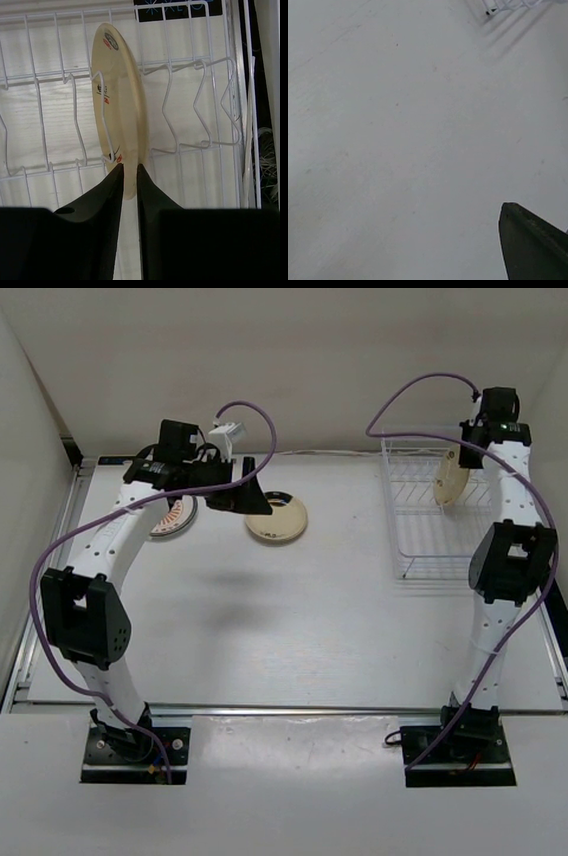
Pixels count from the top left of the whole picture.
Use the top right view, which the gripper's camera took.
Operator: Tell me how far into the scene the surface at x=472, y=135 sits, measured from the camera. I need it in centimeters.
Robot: Depth: 46.8 cm.
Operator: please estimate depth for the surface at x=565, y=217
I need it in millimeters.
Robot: Its depth is about 557 mm.
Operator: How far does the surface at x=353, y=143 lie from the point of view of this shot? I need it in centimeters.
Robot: About 38.1 cm.
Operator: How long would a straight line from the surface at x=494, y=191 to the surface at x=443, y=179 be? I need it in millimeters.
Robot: Roughly 77 mm.
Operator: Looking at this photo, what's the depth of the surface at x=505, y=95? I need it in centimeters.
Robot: 50.2 cm or so.
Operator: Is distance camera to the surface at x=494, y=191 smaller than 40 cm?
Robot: no
